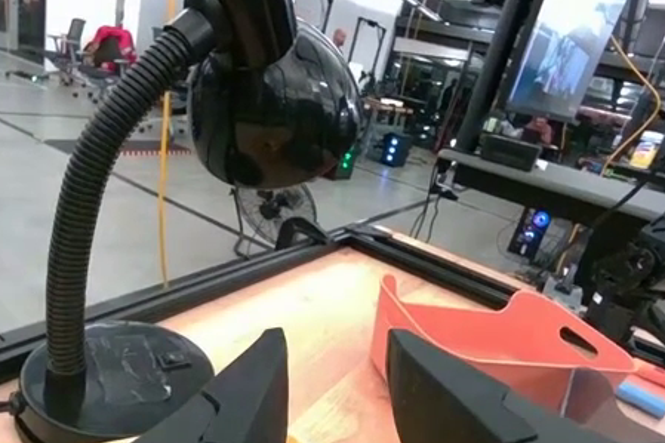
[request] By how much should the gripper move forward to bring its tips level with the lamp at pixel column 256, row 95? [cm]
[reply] 22.6 cm
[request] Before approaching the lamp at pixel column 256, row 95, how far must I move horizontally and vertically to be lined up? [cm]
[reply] left by 3.1 cm and up by 5.1 cm
